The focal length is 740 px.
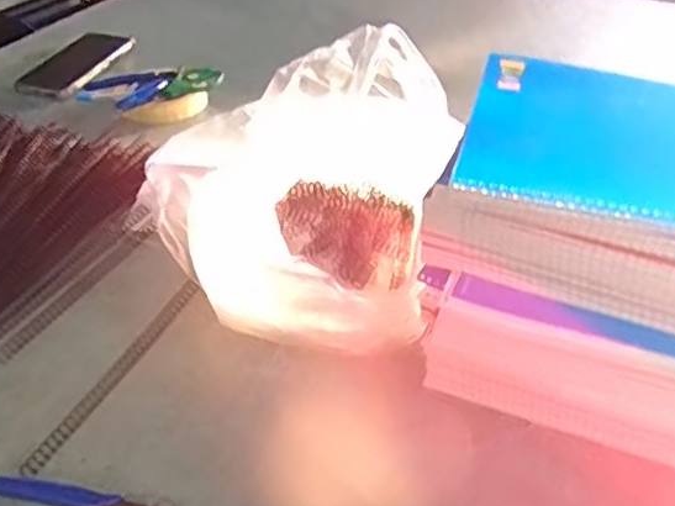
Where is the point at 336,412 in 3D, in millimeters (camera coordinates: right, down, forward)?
(-1, 116, 539)

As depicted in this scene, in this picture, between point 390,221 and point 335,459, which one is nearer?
point 335,459

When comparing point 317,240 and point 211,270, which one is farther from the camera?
point 317,240

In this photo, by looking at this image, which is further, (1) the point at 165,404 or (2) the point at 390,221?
(2) the point at 390,221

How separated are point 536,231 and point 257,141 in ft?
1.02

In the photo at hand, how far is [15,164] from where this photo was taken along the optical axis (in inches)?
29.12

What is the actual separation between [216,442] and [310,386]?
0.08m

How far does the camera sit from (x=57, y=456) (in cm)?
50.8

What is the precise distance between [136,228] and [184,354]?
181mm

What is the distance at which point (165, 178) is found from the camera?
641 mm

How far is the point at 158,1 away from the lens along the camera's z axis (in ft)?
3.68

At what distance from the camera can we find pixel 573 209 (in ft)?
1.46

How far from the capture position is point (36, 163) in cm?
74.4

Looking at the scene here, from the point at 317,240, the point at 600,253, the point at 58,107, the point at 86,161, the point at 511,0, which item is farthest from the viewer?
the point at 511,0

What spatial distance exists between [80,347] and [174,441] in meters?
0.12

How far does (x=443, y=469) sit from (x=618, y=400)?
0.12 meters

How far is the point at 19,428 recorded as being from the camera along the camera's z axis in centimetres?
52.3

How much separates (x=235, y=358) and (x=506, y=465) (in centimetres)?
21.8

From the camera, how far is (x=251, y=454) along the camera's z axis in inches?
20.05

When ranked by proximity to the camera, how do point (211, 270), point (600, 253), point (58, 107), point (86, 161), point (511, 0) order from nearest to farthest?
point (600, 253), point (211, 270), point (86, 161), point (58, 107), point (511, 0)

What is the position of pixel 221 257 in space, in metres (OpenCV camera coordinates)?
(-0.093, 0.003, 0.597)

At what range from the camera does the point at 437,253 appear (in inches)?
18.90

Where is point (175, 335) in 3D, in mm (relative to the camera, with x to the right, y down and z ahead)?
(-131, 66, 600)
